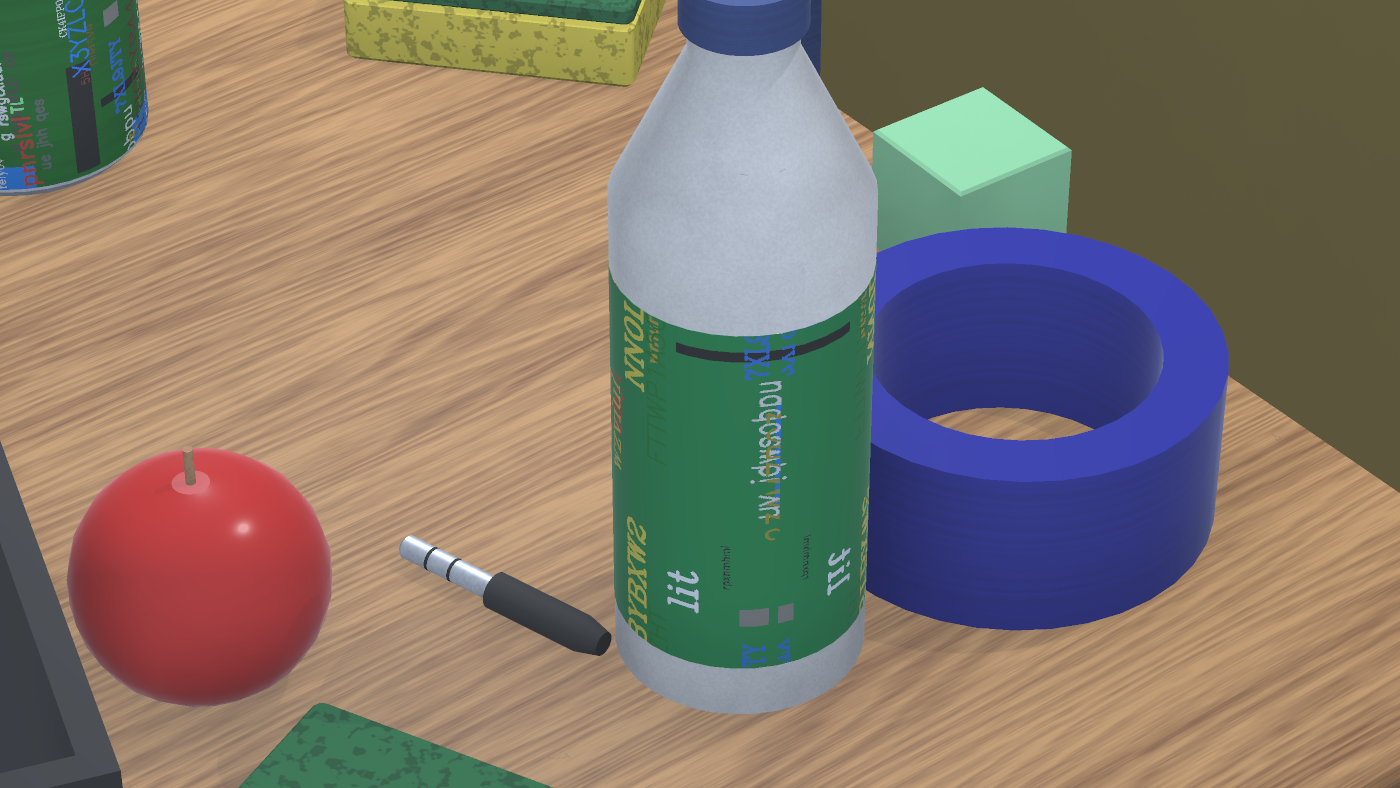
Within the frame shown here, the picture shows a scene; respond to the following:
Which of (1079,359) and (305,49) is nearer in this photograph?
(1079,359)

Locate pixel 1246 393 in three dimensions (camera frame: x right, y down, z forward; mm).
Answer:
(149, 0, 1085)

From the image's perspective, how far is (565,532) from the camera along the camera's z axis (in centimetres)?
103.8

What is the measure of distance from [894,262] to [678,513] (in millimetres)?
134

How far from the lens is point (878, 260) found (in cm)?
105.2

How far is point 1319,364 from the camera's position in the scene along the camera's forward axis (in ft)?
4.51

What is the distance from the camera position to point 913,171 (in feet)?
3.63

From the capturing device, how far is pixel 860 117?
1.55 metres

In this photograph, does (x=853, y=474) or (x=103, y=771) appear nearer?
(x=103, y=771)

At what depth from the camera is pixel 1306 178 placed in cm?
134.2

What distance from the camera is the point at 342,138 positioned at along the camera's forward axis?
1.19 m

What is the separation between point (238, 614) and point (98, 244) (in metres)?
0.22

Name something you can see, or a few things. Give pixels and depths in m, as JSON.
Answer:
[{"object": "plug", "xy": [513, 599], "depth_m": 1.003}, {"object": "block", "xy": [968, 171], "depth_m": 1.100}]

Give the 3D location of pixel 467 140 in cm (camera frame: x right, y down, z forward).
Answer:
(-6.9, -7.5, 118.4)

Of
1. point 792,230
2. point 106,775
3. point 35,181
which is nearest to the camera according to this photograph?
point 106,775

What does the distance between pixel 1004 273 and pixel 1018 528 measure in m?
0.09

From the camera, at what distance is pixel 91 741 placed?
72.2 centimetres

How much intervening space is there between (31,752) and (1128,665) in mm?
313
